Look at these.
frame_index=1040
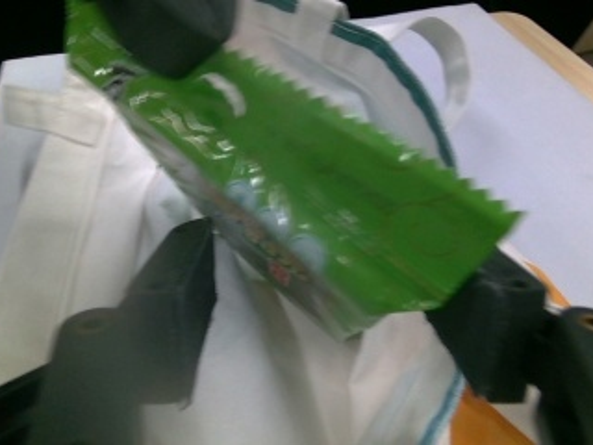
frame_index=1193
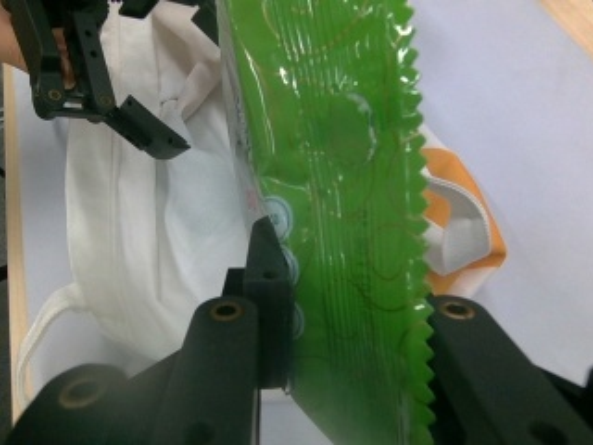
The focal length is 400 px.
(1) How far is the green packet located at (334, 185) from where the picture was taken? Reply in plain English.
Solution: The depth is 2.9 inches.
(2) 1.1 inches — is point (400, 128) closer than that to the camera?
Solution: No.
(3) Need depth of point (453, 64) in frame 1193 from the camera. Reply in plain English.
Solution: It's about 14.2 inches away.
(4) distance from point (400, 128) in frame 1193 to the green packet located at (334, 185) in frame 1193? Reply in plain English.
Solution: Looks like 0.6 inches.
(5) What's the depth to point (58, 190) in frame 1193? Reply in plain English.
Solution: Close to 12.8 inches.
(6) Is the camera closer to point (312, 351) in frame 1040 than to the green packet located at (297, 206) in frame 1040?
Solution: No.
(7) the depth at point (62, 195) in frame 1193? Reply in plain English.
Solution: 12.7 inches or so.
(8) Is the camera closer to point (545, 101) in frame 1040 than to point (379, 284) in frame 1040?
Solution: No.
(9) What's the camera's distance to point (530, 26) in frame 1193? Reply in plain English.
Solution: Maybe 14.7 inches.
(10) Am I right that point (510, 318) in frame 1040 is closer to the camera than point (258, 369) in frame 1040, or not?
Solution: Yes.
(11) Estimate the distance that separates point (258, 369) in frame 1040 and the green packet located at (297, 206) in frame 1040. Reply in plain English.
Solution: roughly 4.8 inches
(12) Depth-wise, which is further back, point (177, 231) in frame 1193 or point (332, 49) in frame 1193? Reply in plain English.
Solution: Point (177, 231) in frame 1193 is further away.
